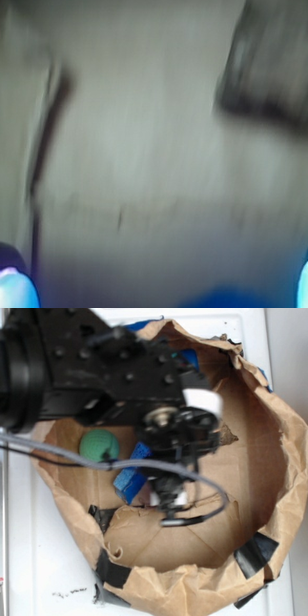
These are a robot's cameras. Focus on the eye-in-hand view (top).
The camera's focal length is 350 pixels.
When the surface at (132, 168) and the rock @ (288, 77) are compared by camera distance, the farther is the surface at (132, 168).
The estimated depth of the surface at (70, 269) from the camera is 0.104m.
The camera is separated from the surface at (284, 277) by 0.100m.
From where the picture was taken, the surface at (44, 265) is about 0.105m away.
